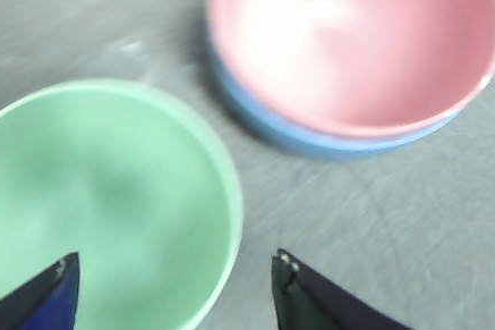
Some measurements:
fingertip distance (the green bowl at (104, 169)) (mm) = 203
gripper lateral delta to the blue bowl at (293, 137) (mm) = right 67
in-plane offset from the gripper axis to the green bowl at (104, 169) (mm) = left 47, then down 47
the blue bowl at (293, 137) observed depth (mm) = 296
